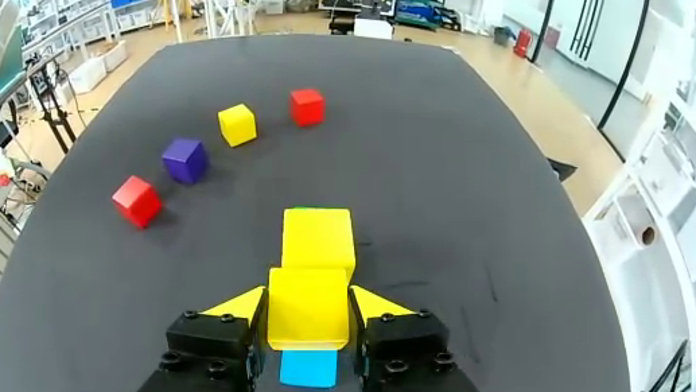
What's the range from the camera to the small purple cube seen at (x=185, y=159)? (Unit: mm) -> 237 millimetres
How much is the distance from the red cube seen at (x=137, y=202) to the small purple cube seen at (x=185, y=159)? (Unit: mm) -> 59 millimetres
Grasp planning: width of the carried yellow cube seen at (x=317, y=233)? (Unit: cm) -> 3.0 centimetres
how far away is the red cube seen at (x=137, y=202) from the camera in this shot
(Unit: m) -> 0.205 metres
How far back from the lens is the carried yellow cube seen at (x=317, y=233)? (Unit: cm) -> 12.2 centimetres
